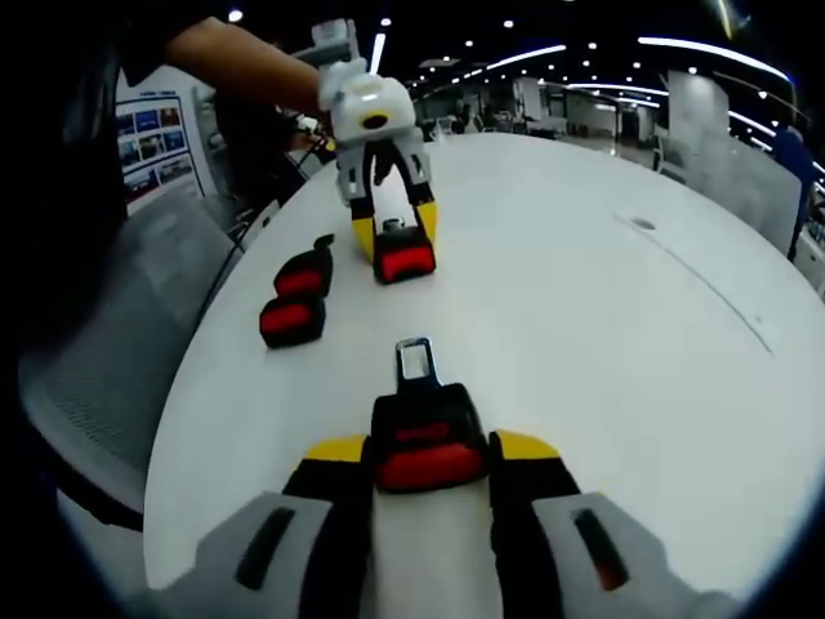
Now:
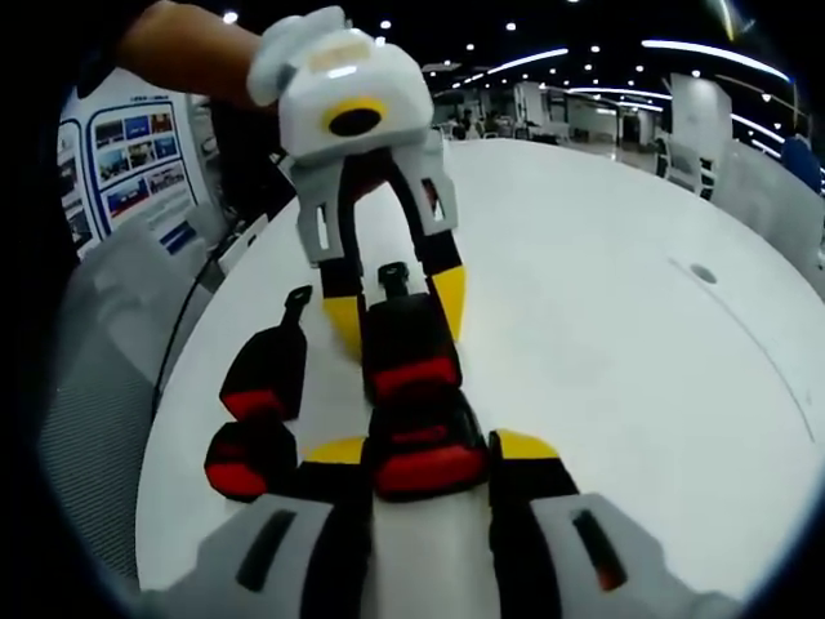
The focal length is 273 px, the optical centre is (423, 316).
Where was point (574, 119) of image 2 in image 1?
[573, 114]
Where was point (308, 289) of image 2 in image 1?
[331, 236]
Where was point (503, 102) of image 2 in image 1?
[502, 97]
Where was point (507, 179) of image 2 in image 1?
[490, 165]
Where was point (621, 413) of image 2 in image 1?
[546, 284]
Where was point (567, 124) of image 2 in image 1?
[566, 119]
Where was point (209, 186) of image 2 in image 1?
[215, 178]
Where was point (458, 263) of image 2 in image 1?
[432, 200]
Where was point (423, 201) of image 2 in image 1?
[412, 167]
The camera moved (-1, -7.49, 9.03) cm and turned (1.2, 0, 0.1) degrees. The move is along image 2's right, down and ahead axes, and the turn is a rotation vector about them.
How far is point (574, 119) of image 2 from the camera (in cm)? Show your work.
Match in image 1: (573, 114)
Lens distortion: too large to triangulate
Estimated depth: about 395.8 cm
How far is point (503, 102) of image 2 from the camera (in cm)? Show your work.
Match in image 1: (502, 97)
Lens distortion: too large to triangulate
Estimated depth: about 441.2 cm
